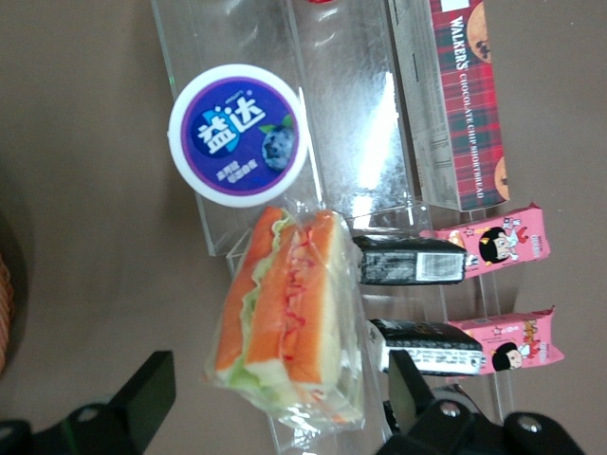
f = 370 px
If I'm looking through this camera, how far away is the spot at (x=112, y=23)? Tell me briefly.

342 mm or so.

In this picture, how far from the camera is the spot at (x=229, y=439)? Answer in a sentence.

The camera is 402 mm from the spot at (x=229, y=439).

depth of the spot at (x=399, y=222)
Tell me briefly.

About 380 mm from the camera.

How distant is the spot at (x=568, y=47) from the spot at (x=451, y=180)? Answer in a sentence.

They're about 254 mm apart.

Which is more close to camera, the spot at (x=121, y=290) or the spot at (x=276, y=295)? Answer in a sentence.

The spot at (x=276, y=295) is closest.

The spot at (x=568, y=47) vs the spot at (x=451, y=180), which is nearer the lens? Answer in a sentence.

The spot at (x=451, y=180) is nearer the lens.

